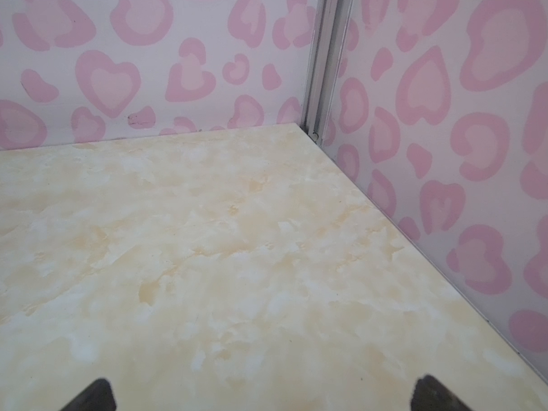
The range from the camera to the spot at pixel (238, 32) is 0.415 m.
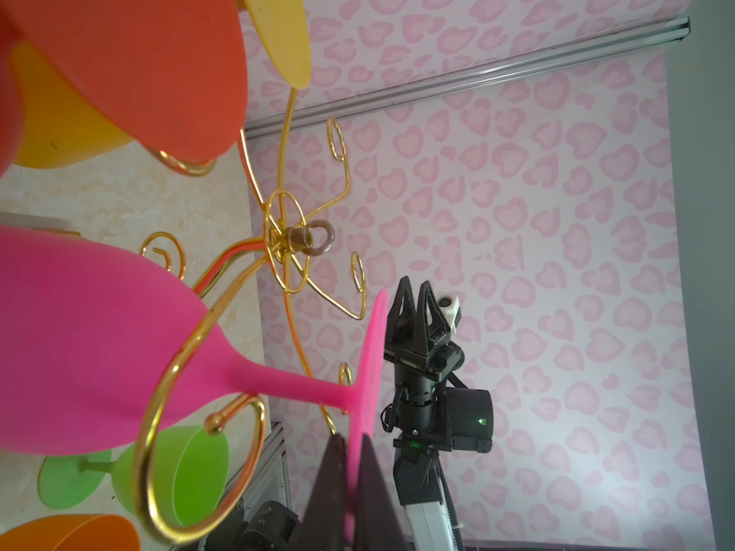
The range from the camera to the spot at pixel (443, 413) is 0.421 m.
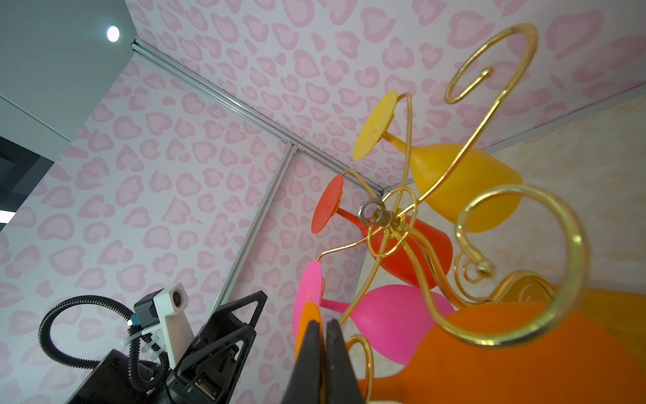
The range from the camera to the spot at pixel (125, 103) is 0.693 m.
